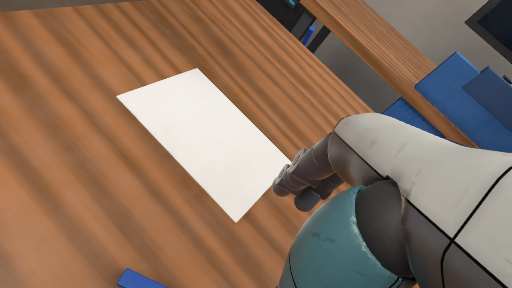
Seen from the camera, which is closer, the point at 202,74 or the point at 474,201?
the point at 474,201

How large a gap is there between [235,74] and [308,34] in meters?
0.507

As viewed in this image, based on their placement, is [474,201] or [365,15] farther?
[365,15]

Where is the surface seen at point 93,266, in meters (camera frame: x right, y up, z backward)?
(-0.169, -0.127, -0.304)

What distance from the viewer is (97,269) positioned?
0.304m

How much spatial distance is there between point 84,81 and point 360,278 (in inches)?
18.20

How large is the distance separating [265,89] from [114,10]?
33.1 cm

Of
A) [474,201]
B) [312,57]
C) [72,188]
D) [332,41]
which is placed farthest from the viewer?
[332,41]

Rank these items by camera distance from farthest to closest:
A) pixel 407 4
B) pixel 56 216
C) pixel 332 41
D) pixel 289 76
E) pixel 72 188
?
pixel 332 41
pixel 407 4
pixel 289 76
pixel 72 188
pixel 56 216

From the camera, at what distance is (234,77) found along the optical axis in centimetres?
61.6

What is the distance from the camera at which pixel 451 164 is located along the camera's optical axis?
0.079 meters

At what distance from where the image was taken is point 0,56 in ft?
1.273

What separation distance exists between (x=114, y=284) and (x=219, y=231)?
137 millimetres

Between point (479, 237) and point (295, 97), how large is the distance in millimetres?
639

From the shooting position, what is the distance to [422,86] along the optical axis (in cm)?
114.5

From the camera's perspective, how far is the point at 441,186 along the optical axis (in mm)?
77

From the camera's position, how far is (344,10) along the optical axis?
4.323 feet

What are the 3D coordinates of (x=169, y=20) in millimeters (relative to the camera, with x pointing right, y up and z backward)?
(-183, 262, -620)

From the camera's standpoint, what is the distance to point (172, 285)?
33.0 centimetres

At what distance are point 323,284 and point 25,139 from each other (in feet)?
1.269

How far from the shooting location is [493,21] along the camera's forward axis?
3.968 ft

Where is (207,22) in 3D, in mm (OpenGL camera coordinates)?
(-114, 287, -690)
